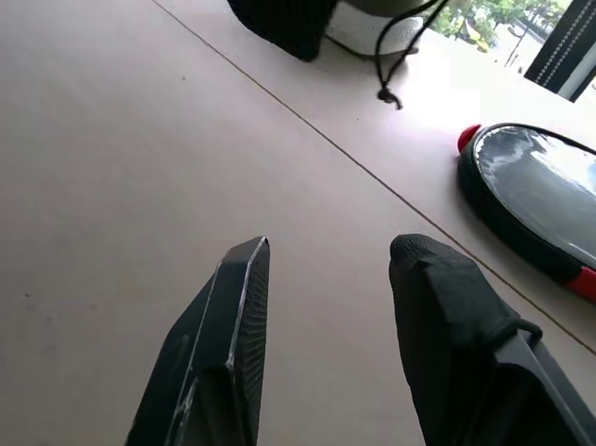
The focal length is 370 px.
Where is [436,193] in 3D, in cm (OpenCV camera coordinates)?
(9.2, -1.9, 24.7)

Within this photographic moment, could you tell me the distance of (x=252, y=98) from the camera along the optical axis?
283 millimetres

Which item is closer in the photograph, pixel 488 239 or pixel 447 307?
pixel 447 307

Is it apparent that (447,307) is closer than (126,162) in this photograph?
Yes

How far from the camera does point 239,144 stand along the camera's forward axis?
23.4 cm

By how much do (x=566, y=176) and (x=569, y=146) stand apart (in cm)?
5.5

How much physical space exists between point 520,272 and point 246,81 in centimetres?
23.9

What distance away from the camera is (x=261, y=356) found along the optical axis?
7.9 centimetres

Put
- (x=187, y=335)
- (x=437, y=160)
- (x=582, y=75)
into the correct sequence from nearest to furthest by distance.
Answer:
(x=187, y=335)
(x=437, y=160)
(x=582, y=75)

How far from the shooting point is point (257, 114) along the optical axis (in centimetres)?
26.7

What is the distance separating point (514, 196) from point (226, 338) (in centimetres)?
23.6

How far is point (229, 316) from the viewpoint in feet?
0.210

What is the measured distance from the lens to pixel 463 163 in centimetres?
27.0

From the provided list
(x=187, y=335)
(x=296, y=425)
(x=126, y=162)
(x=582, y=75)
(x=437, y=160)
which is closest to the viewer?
(x=187, y=335)

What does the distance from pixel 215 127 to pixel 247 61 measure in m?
0.119

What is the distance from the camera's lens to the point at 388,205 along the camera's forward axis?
0.736 feet

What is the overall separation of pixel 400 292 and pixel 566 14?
2.499 feet

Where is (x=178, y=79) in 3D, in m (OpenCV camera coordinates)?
(-0.090, -0.108, 0.279)

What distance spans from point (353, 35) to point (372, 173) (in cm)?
20.4

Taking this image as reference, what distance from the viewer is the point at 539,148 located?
11.31 inches

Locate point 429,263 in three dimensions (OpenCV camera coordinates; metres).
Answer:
(0.026, 0.008, 0.073)

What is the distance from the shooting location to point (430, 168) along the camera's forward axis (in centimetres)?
26.9
